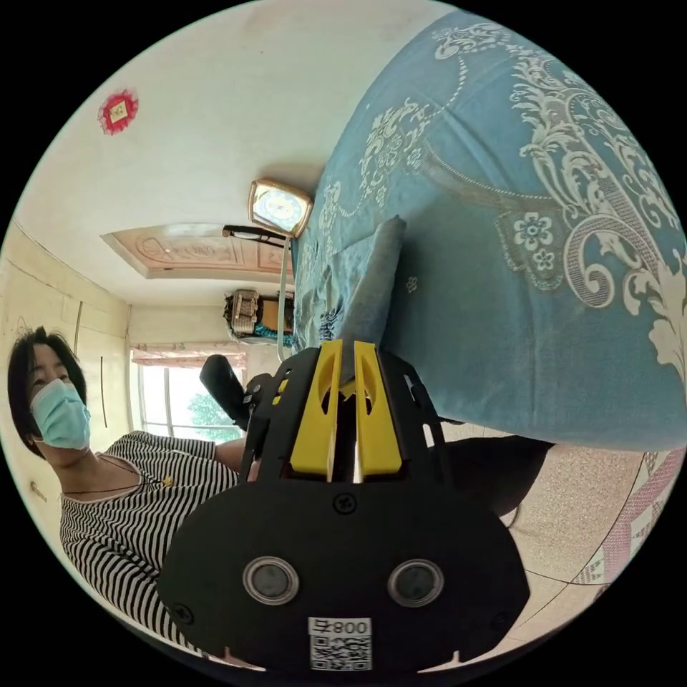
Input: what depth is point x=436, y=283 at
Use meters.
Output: 0.211 meters.
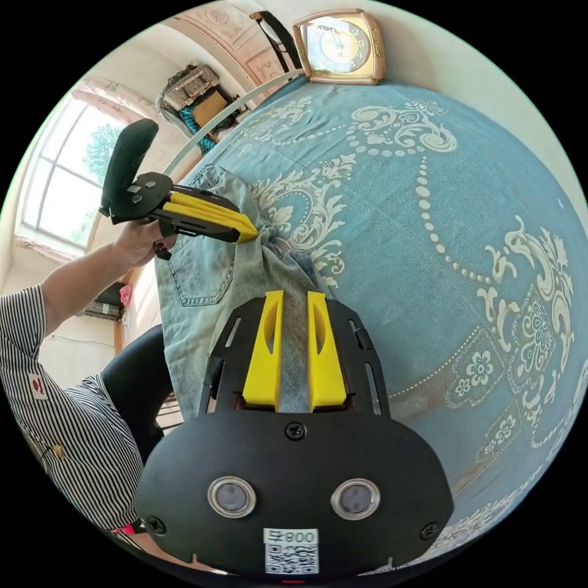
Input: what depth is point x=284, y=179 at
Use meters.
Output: 0.253 meters.
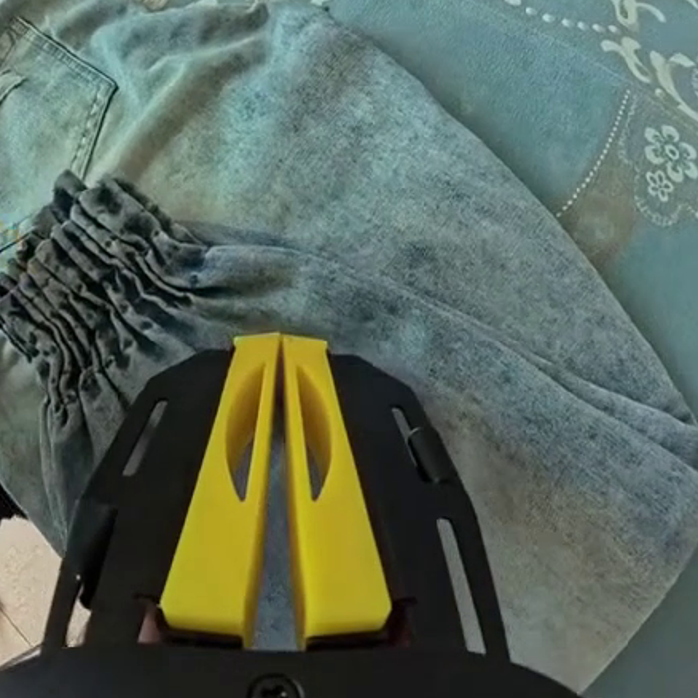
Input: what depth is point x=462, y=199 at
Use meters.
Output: 0.183 meters.
